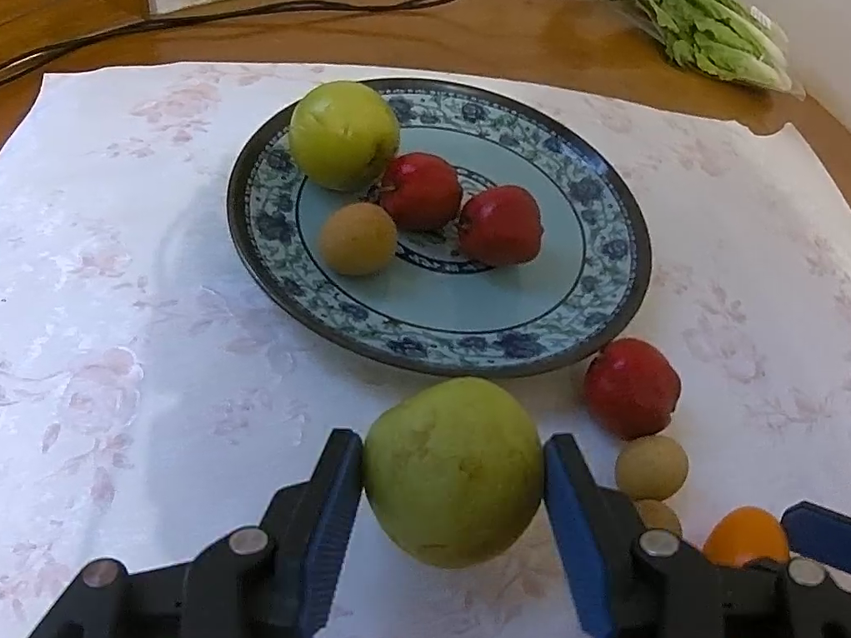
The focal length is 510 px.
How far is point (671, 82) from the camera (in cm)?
39.8
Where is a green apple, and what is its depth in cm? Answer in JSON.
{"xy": [342, 146], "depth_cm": 18.3}
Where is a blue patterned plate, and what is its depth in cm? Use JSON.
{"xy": [602, 276], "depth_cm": 20.5}
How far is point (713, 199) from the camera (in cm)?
27.9
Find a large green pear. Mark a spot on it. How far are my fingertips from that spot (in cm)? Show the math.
Where the fingertips would meet: at (450, 446), depth ≈ 13.1 cm
Large green pear: at (455, 471), depth ≈ 10.2 cm
Ahead = object depth - fingertip depth = 10.2 - 13.1 = -2.9 cm
Right of the fingertips ≈ 0.1 cm
Down from the fingertips ≈ -0.2 cm
Straight-line distance = √(ahead² + right² + down²) = √((-2.9)² + 0.1² + (-0.2)²) = 2.9 cm
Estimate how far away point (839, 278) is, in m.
0.262
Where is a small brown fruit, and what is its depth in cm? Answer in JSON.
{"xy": [356, 238], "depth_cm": 17.1}
